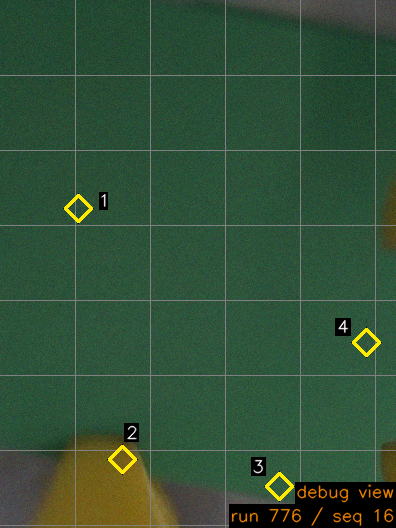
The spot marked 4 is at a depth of 16.2 centimeters.
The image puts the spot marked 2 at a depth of 15.1 centimeters.
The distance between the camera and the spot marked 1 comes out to 15.4 centimeters.
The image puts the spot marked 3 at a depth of 16.7 centimeters.
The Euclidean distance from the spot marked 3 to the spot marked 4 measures 4.1 centimeters.
